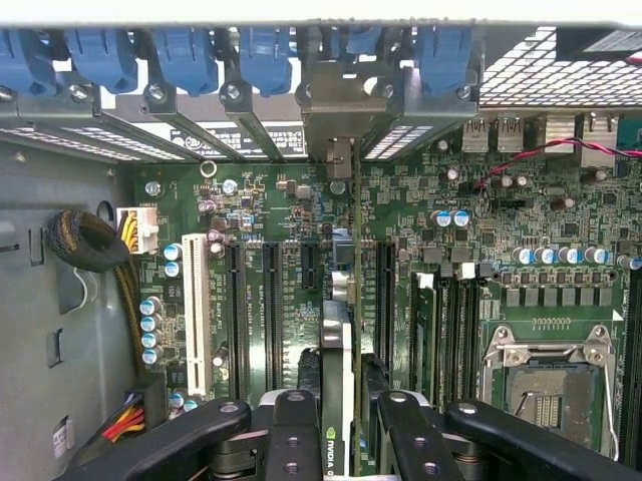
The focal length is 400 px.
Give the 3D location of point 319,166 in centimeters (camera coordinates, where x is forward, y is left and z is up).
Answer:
(21.4, 0.0, 4.2)

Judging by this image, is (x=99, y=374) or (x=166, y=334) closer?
(x=99, y=374)

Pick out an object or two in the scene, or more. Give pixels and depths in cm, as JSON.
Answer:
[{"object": "gpu", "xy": [339, 341], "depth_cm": 14.4}, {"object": "empty processor socket", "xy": [546, 385], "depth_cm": 22.4}, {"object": "green motherboard", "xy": [291, 200], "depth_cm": 21.5}]

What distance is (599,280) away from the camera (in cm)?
21.9

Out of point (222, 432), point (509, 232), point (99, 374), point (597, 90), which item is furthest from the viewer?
point (509, 232)

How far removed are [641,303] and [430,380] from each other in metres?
0.129

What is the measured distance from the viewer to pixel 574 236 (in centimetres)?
21.8

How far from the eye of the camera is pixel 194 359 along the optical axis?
8.28 inches

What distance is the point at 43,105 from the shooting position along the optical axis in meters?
0.103

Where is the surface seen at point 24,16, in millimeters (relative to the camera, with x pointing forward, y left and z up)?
(64, 48, 37)

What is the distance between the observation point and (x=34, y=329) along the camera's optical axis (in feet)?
0.491

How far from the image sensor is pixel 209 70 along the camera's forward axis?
0.306 feet

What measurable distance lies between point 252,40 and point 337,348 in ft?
0.332

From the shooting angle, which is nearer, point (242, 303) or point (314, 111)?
point (314, 111)

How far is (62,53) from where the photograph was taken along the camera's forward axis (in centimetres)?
9.7

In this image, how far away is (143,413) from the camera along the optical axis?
202 mm

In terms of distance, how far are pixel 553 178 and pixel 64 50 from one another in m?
0.225

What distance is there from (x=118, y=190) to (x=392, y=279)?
0.154m
